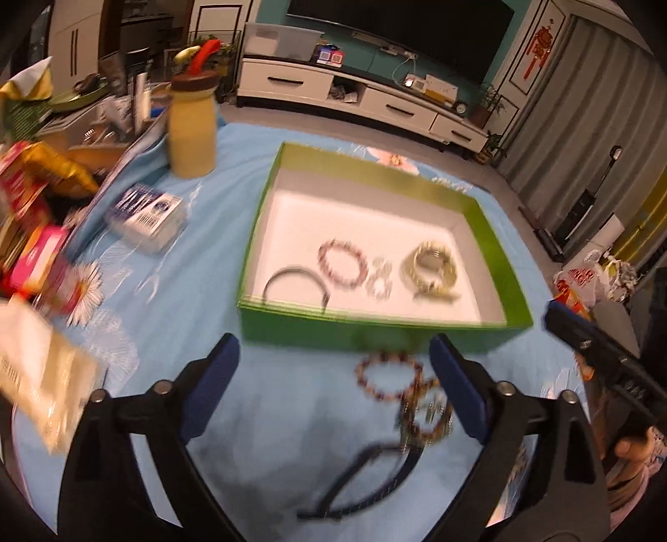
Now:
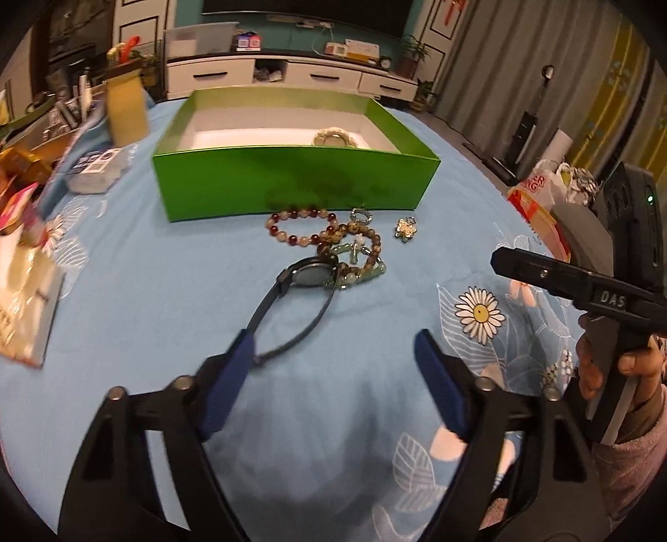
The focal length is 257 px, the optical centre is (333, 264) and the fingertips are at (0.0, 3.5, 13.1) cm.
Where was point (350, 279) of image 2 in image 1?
[420, 440]
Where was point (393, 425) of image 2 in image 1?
out of view
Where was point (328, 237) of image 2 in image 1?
[413, 397]
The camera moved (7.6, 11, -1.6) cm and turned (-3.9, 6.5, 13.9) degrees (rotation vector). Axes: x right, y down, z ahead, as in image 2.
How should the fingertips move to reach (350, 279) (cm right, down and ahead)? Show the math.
In image 1: (420, 440)
Lens distortion: too large to triangulate
Depth ≈ 20.1 cm
Right of the camera = (x - centre x) × depth / focal length = (350 - 333) × 20.1 / 257 = 1.3 cm
Down from the camera = (y - centre y) × depth / focal length = (279 - 264) × 20.1 / 257 = 1.2 cm
Offset = (right, down, depth) - fingertips = (1.3, 1.2, 20.1) - (0.0, 3.5, 13.1) = (1.3, -2.3, 7.0) cm
Would the fingertips close on that exact spot? no
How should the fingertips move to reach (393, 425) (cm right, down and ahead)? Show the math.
In image 1: out of view, so can't triangulate
Depth ≈ 14.4 cm
Right of the camera ≈ 4.0 cm
Down from the camera ≈ 10.7 cm
Offset = (right, down, depth) - fingertips = (4.0, 10.7, 14.4) - (0.0, 3.5, 13.1) = (4.0, 7.2, 1.3) cm
Would the fingertips close on that exact spot? no
